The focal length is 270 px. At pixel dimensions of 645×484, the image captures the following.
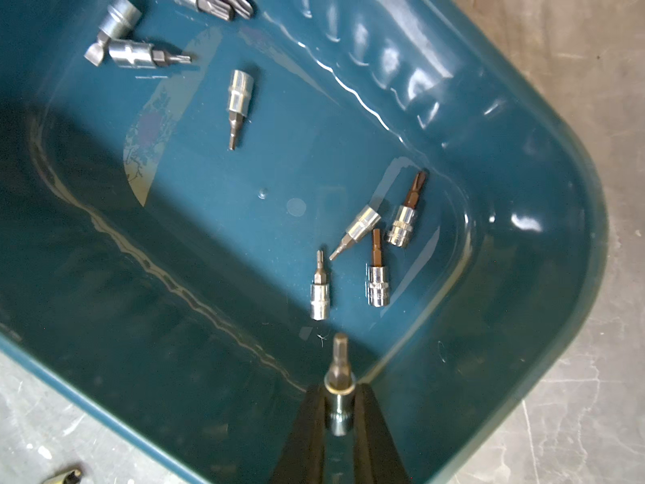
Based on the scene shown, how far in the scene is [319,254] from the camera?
15.0 centimetres

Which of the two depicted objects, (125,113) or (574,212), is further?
(125,113)

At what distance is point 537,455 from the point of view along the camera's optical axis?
16.6 centimetres

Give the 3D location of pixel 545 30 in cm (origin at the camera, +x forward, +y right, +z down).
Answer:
(13.8, 11.7, -10.4)

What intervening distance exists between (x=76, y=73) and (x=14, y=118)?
0.037m

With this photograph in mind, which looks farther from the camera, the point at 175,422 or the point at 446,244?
the point at 446,244

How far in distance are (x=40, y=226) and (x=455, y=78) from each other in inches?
7.48

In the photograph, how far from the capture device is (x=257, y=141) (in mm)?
146

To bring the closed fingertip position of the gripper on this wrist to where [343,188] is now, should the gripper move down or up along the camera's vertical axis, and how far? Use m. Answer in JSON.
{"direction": "up", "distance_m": 0.078}

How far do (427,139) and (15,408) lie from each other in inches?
10.86

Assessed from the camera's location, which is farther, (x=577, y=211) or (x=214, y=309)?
(x=214, y=309)

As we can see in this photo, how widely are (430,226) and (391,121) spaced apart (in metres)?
0.055

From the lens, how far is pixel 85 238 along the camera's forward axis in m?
0.147

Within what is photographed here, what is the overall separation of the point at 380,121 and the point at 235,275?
0.110 meters

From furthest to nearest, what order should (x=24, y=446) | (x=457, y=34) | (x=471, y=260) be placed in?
1. (x=24, y=446)
2. (x=471, y=260)
3. (x=457, y=34)

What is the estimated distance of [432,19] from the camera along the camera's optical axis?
79mm

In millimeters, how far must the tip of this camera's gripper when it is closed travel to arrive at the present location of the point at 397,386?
49

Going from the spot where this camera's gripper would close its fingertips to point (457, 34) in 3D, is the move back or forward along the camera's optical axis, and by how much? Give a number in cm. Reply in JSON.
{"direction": "back", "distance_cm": 1.7}

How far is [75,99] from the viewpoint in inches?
5.76

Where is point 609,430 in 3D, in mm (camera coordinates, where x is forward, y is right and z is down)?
(162, 181, 111)

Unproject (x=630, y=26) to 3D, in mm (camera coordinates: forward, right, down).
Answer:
(136, 162, -106)

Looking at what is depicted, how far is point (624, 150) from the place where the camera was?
143 mm

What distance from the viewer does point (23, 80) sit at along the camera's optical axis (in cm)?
14.1

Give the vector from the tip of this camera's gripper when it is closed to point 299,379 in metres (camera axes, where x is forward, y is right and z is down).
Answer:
(0.063, -0.018, 0.023)

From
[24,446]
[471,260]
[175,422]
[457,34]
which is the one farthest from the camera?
[24,446]

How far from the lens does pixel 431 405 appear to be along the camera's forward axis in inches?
4.23

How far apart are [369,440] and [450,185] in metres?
0.118
